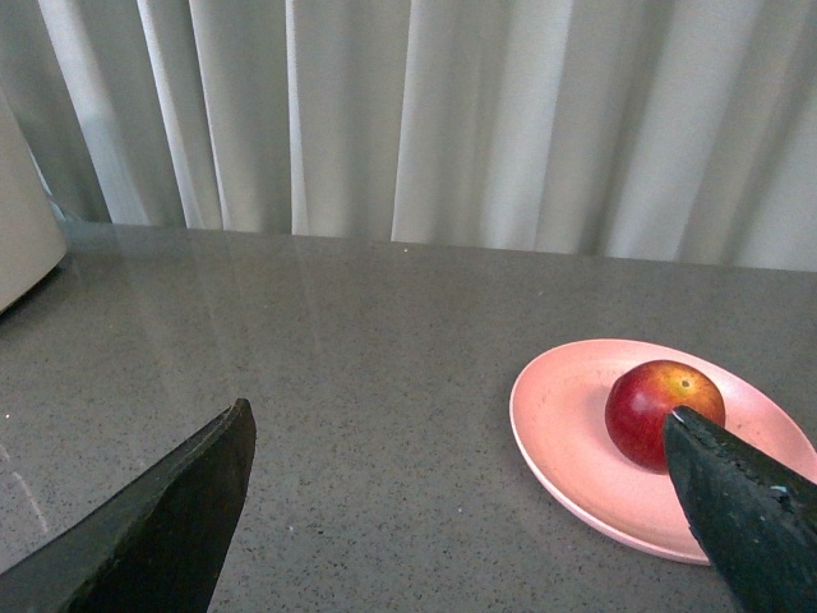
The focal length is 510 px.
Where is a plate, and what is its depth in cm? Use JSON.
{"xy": [562, 428], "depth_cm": 41.9}
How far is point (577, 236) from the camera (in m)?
0.72
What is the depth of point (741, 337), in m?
0.54
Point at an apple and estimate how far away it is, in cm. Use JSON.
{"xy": [651, 406], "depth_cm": 35.5}
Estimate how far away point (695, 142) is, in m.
0.61
